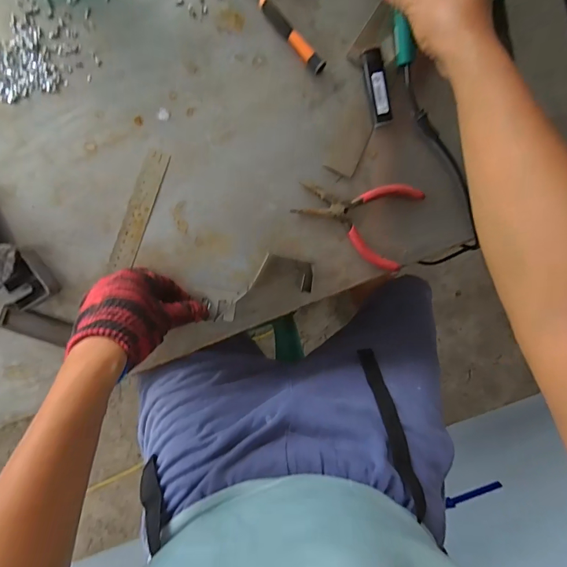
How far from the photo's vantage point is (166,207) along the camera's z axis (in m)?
0.43

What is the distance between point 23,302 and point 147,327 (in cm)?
16.8

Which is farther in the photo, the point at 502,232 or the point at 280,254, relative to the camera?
the point at 280,254

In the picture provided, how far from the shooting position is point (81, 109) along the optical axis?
41.2cm

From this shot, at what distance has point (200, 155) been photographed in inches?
16.73

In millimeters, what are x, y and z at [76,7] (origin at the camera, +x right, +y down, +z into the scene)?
(-218, -290, 396)

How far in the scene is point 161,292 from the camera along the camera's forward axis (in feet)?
1.30

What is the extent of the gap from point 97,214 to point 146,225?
5.5 centimetres

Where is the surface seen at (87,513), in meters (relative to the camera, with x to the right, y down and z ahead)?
(-0.650, 0.764, 1.249)

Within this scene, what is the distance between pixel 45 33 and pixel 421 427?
2.049 feet

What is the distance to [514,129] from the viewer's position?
0.950 ft

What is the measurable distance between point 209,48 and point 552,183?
363 mm

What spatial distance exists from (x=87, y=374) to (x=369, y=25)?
18.15 inches

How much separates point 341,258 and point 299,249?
2.04 inches

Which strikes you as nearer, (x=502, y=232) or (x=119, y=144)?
(x=502, y=232)

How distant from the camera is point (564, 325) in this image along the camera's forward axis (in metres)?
0.24

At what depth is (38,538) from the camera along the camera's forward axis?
271mm

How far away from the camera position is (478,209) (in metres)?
0.32

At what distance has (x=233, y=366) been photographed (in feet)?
1.59

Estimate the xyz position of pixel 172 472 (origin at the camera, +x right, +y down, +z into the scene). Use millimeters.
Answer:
(-124, 212, 421)
